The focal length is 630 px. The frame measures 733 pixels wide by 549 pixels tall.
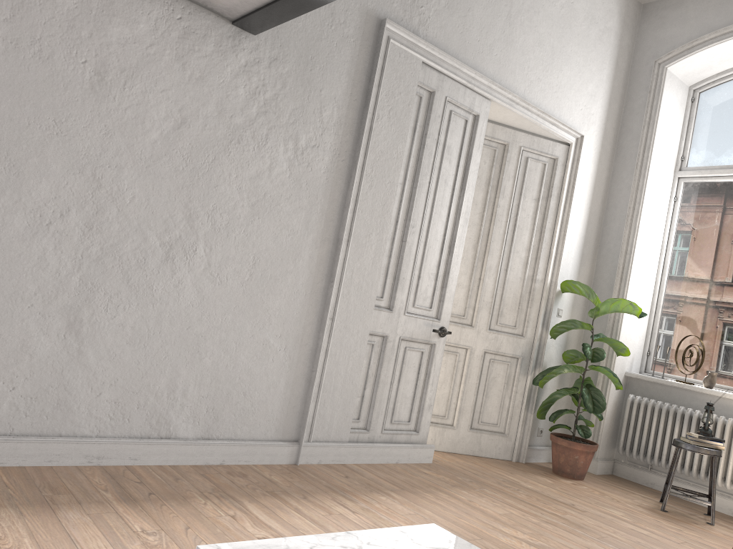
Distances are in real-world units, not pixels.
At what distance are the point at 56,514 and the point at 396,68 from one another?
327 centimetres

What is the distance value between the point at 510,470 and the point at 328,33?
3538mm

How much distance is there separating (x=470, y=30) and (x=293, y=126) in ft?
5.74

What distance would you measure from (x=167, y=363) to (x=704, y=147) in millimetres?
5185

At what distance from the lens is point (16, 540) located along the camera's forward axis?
2.26 m

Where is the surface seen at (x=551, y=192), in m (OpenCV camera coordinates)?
(1.62, -0.76, 5.54)

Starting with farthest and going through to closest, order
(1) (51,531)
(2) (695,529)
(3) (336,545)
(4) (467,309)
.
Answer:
1. (4) (467,309)
2. (2) (695,529)
3. (1) (51,531)
4. (3) (336,545)

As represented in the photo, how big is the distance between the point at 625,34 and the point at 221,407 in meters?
5.04

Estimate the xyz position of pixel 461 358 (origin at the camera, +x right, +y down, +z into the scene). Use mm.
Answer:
(799, 662, 5345)

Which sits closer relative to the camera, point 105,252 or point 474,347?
point 105,252

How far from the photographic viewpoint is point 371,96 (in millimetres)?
4097

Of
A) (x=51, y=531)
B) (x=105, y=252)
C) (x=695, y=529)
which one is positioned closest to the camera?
(x=51, y=531)

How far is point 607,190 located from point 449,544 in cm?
485

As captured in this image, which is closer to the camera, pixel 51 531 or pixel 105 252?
pixel 51 531

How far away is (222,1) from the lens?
10.7 ft

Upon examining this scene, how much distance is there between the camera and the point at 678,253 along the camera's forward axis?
5922 mm

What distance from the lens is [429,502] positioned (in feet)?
12.3

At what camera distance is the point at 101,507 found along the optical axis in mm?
2699

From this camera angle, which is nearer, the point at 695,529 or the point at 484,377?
the point at 695,529

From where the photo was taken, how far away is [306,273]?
13.0 ft

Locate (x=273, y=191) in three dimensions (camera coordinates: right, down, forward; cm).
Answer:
(-55, -53, 376)

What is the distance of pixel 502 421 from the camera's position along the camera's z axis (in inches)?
215

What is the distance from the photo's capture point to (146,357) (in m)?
3.37
